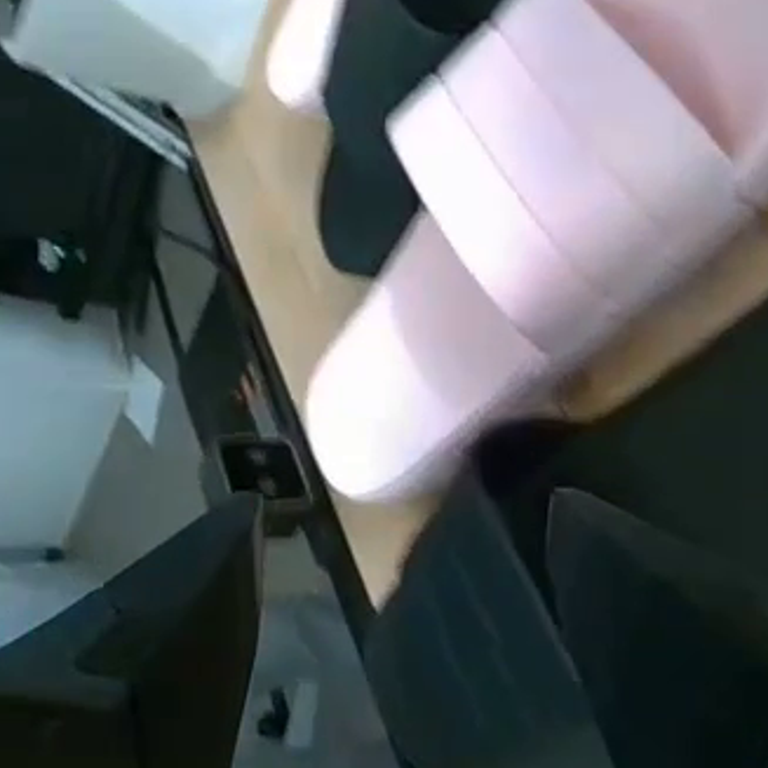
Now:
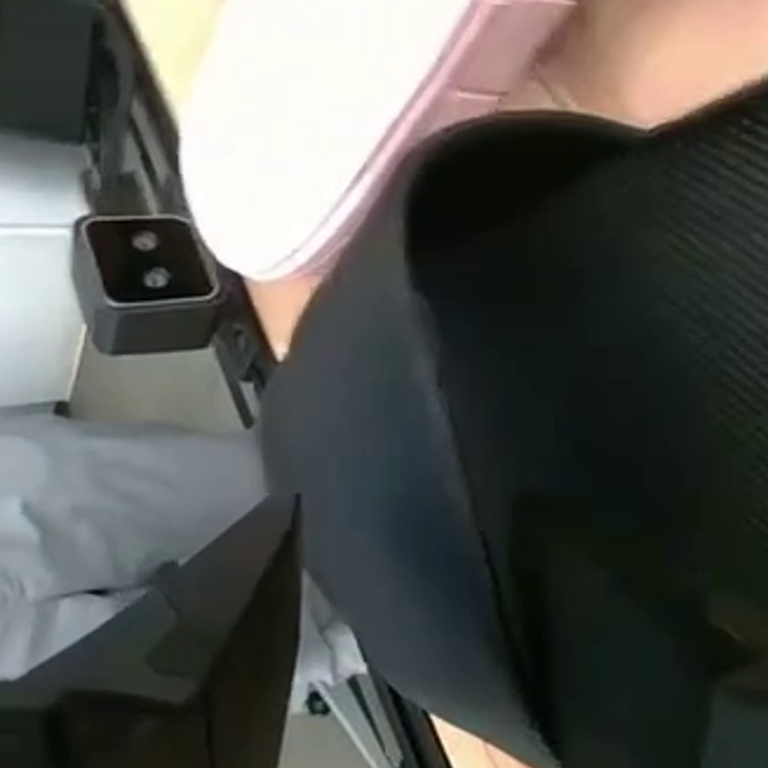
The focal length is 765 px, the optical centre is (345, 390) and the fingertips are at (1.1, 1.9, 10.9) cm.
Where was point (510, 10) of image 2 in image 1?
[542, 373]
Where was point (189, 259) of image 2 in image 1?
[291, 472]
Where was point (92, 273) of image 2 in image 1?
[220, 476]
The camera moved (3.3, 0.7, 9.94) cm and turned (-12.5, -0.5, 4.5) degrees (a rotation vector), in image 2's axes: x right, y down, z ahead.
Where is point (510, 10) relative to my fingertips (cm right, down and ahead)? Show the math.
Match in image 1: (542, 373)
Lens distortion: small
Without the rotation = (542, 373) rotated by (12.5, 0.5, -4.5) degrees = (547, 186)
Parallax in y = 186 - 10 = 176 px
Pixels from centre = 186 - 390 = -204 px
Depth = (focal length * move down - pixels from centre * move ahead) / parallax = (765 * 0.7 - (-204) * 9.94) / 176 = (535.5 - (-2027.76)) / 176 = 2563.26 / 176 = 14.6 cm
Right of the camera = (x - centre x) * depth / focal length = (510 - 345) * 14.6 / 765 = 3.1 cm
Down from the camera = (y - centre y) * depth / focal length = (10 - 390) * 14.6 / 765 = -7.3 cm
From the fingertips = (right, down, depth) - fingertips = (3.1, -7.3, 14.6) - (1.1, 1.9, 10.9) = (2.0, -9.2, 3.7) cm
Between the fingers? no
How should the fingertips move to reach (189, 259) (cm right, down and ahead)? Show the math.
Match in image 1: (291, 472)
Lens distortion: small
Without the rotation = (291, 472) rotated by (12.5, 0.5, -4.5) degrees = (298, 308)
Parallax in x = 298 - 189 = 109 px
Pixels from centre = 298 - 345 = -47 px
Depth = (focal length * move right - pixels from centre * move ahead) / parallax = (765 * 3.3 - (-47) * 9.94) / 109 = (2524.5 - (-467.18)) / 109 = 2991.68 / 109 = 27.4 cm
Right of the camera = (x - centre x) * depth / focal length = (189 - 345) * 27.4 / 765 = -5.6 cm
Down from the camera = (y - centre y) * depth / focal length = (259 - 390) * 27.4 / 765 = -4.7 cm
From the fingertips = (right, down, depth) - fingertips = (-5.6, -4.7, 27.4) - (1.1, 1.9, 10.9) = (-6.7, -6.6, 16.5) cm
Between the fingers? no
